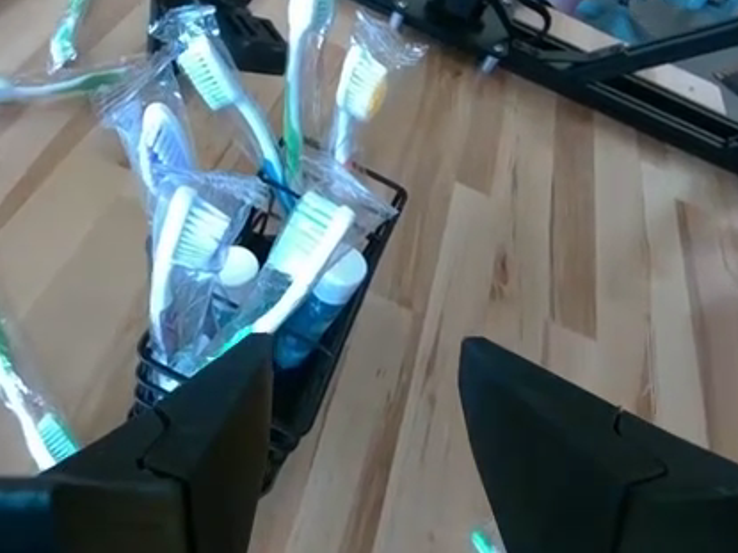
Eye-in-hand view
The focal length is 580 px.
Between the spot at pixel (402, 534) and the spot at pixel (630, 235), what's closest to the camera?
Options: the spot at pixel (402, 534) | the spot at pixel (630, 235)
the spot at pixel (402, 534)
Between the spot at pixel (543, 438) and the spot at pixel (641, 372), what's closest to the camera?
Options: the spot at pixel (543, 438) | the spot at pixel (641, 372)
the spot at pixel (543, 438)
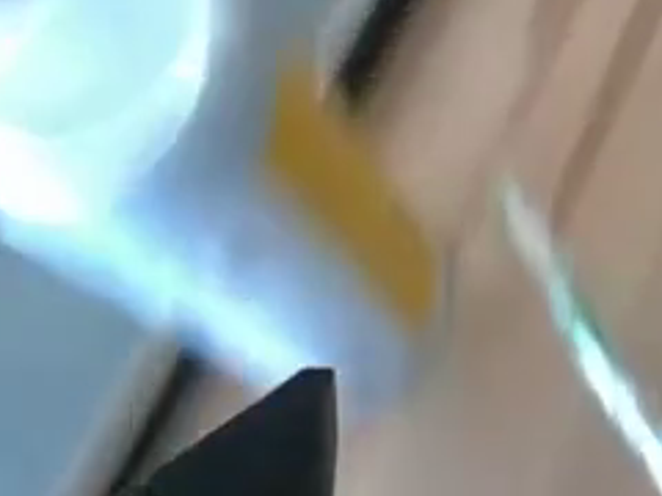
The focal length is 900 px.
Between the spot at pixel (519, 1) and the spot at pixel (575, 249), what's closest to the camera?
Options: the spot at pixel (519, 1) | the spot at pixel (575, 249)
the spot at pixel (575, 249)
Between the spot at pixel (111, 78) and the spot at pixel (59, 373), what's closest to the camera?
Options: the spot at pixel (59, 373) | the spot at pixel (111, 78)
the spot at pixel (111, 78)
